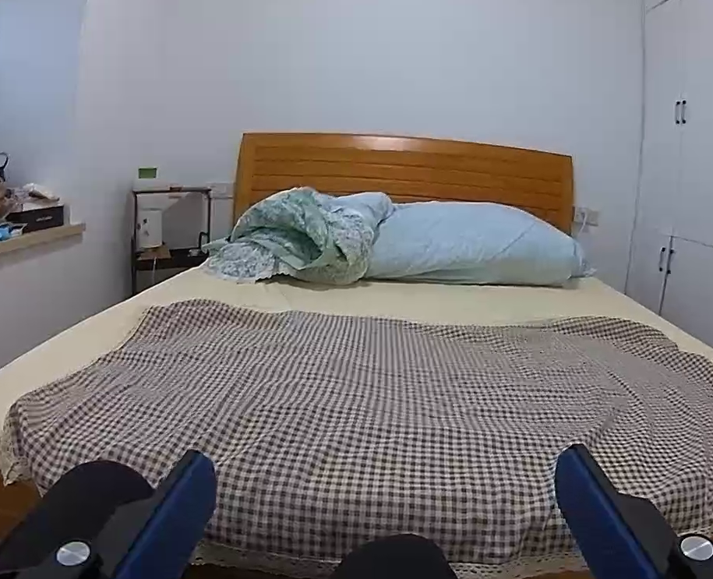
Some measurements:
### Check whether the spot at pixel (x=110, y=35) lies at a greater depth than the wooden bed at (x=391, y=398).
Yep

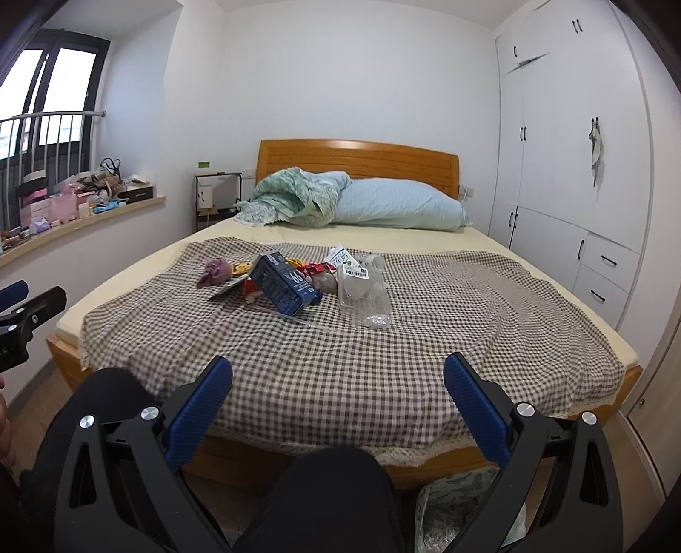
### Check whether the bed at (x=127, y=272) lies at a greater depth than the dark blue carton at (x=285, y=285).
Yep

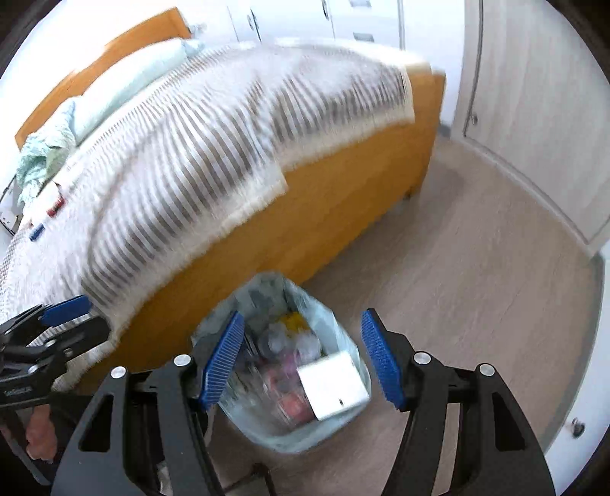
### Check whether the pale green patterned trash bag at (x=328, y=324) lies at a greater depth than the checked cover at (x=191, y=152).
Yep

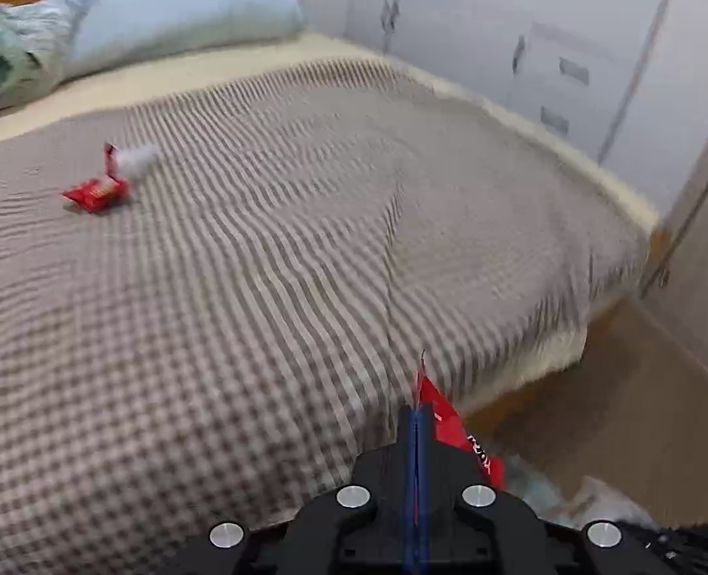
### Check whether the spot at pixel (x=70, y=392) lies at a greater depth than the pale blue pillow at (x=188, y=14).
Nope

